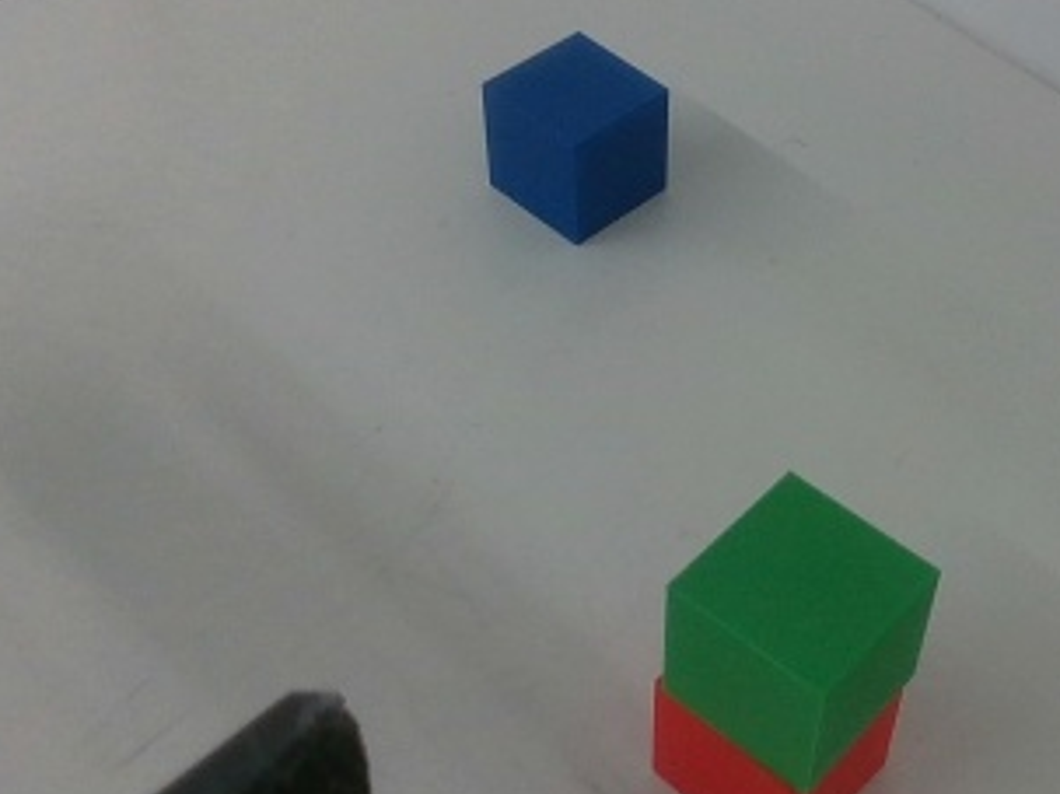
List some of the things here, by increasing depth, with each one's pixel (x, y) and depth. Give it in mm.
green cube: [802, 620], 380 mm
blue cube: [575, 134], 573 mm

